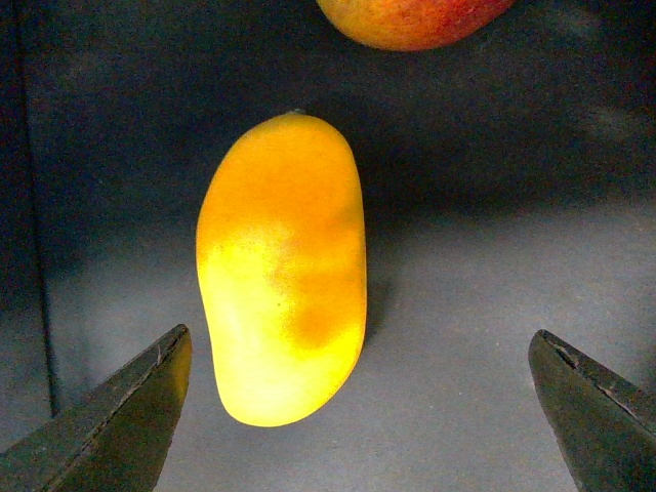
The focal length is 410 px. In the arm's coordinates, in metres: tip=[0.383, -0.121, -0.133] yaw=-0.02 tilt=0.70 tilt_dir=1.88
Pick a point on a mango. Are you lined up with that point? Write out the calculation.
Mango: pixel (282, 271)
Where the gripper would land if lowered straight down: (392, 328)
Gap right in the image ≈ -0.026 m
Gap up in the image ≈ 0.018 m
Image right, in the arm's axes = (cos(yaw), sin(yaw)) = (cos(-0.02), sin(-0.02)) = (1.000, -0.020)
Image up, in the arm's axes = (-sin(yaw), cos(yaw)) = (0.020, 1.000)
Move = gap right * image right + gap up * image up = -0.026 * (1.000, -0.020) + 0.018 * (0.020, 1.000) = (-0.026, 0.019) m
Target = tip + move = (0.383, -0.121) + (-0.026, 0.019) = (0.357, -0.102) m
Distance to move = sqrt((-0.026)^2 + 0.019^2) = 0.032 m
Lined up (within 0.02 m)? 0.032 >= 0.02, so no
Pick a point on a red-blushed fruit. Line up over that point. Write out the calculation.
Red-blushed fruit: pixel (410, 18)
Where the gripper would land if lowered straight down: (392, 328)
Gap right in the image ≈ 0.012 m
Gap up in the image ≈ 0.099 m
Image right, in the arm's axes = (cos(yaw), sin(yaw)) = (cos(-0.02), sin(-0.02)) = (1.000, -0.020)
Image up, in the arm's axes = (-sin(yaw), cos(yaw)) = (0.020, 1.000)
Move = gap right * image right + gap up * image up = 0.012 * (1.000, -0.020) + 0.099 * (0.020, 1.000) = (0.014, 0.099) m
Target = tip + move = (0.383, -0.121) + (0.014, 0.099) = (0.397, -0.022) m
Distance to move = sqrt(0.014^2 + 0.099^2) = 0.100 m
Lined up before moving (within 0.02 m)? 0.100 >= 0.02, so no
